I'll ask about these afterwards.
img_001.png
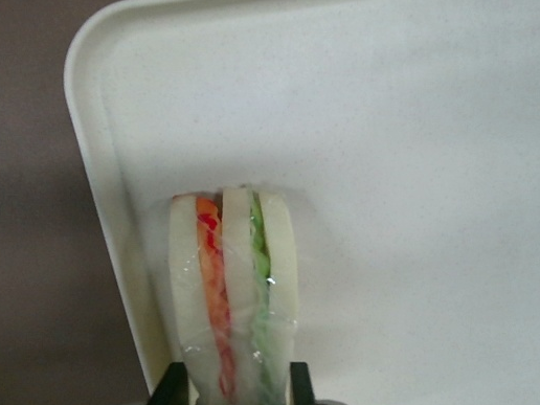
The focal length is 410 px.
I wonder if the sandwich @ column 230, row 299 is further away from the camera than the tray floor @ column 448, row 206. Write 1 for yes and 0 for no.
0

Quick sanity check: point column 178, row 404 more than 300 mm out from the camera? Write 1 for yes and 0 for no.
0

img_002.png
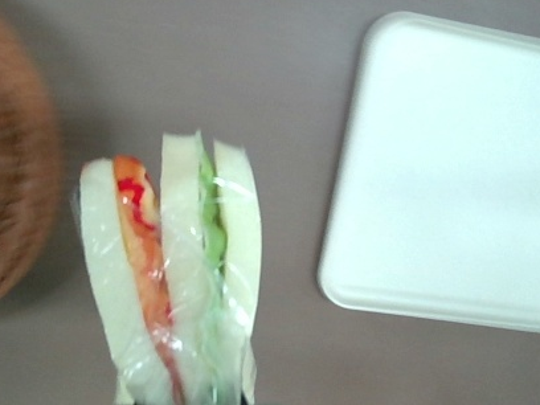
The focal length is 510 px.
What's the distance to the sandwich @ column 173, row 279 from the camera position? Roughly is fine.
Its depth is about 132 mm.

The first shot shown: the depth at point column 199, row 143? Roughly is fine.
Maybe 187 mm.

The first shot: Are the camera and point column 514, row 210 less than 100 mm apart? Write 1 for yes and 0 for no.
0

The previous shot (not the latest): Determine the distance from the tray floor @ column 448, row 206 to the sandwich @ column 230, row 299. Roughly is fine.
Roughly 120 mm in a straight line.

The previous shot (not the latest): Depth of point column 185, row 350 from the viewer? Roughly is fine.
141 mm or so.

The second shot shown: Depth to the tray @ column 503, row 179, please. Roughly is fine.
473 mm.

